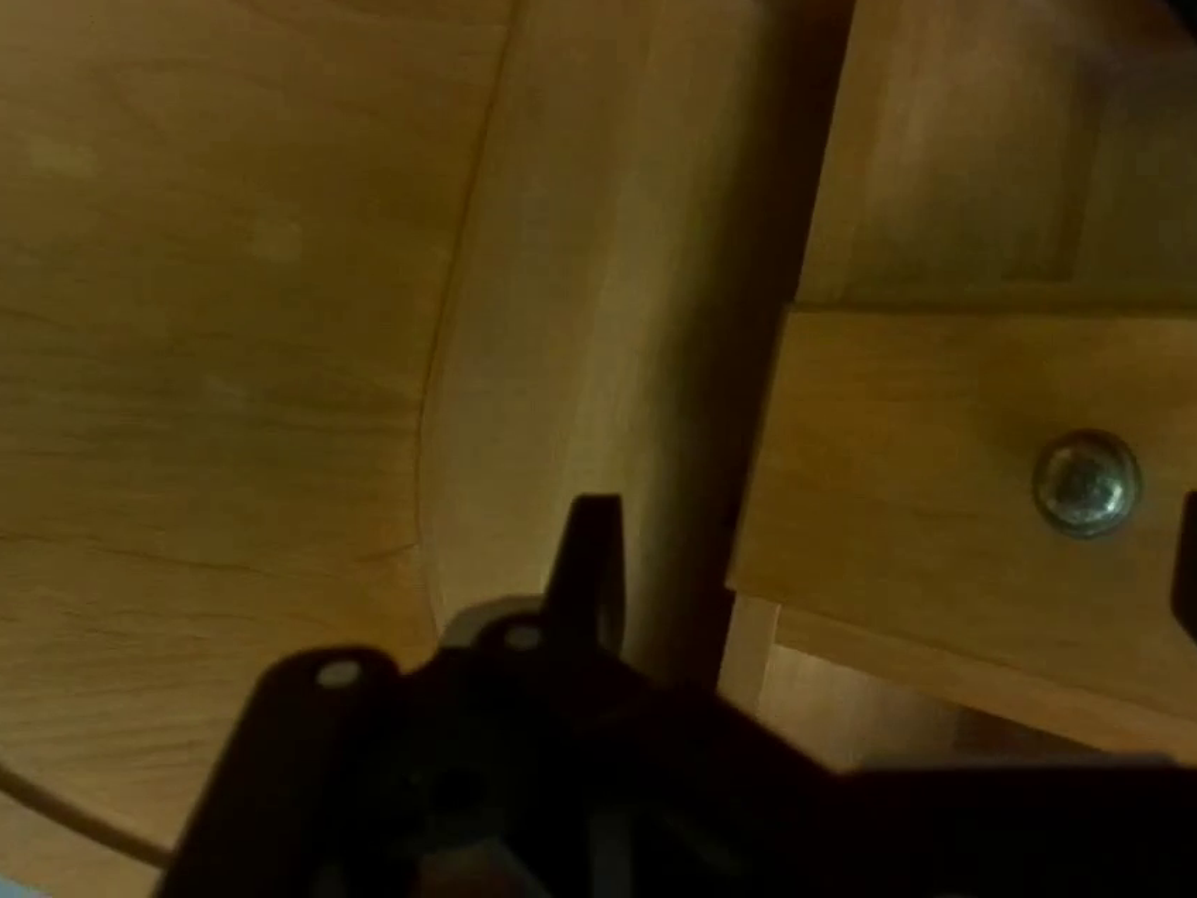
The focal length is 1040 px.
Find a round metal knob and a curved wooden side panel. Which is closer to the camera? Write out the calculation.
Round metal knob: at (1087, 485), depth ≈ 20.1 cm
Curved wooden side panel: at (127, 348), depth ≈ 27.6 cm
Compare the depths: 20.1 < 27.6
Answer: round metal knob
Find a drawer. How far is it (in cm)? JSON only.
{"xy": [919, 448], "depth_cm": 24.6}
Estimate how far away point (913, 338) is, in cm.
25.3
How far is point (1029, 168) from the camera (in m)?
0.37
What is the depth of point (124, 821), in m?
0.28
